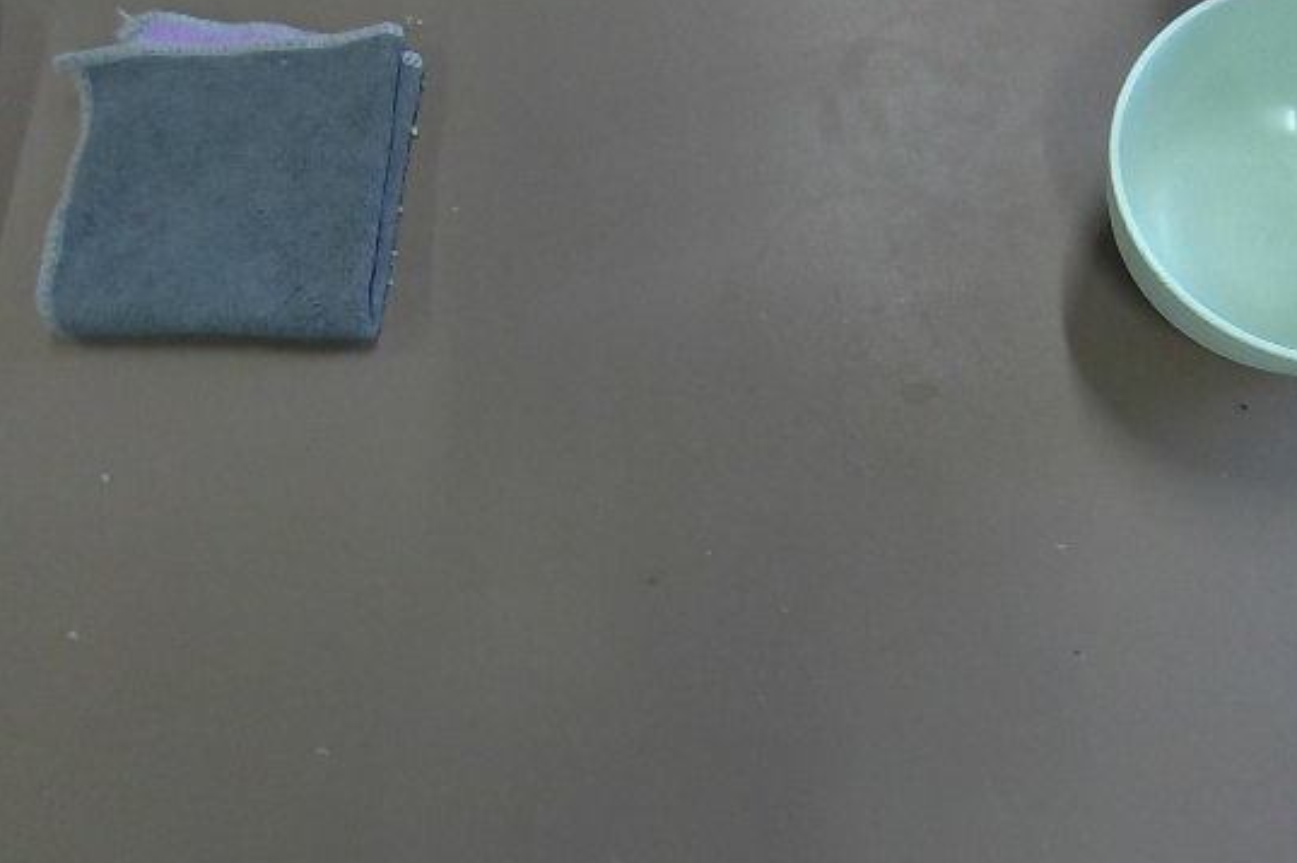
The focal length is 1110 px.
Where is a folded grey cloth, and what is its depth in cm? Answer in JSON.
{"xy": [227, 186], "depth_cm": 41.2}
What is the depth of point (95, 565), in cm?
38.6
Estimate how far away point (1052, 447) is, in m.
0.382
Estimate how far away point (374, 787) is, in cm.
36.1
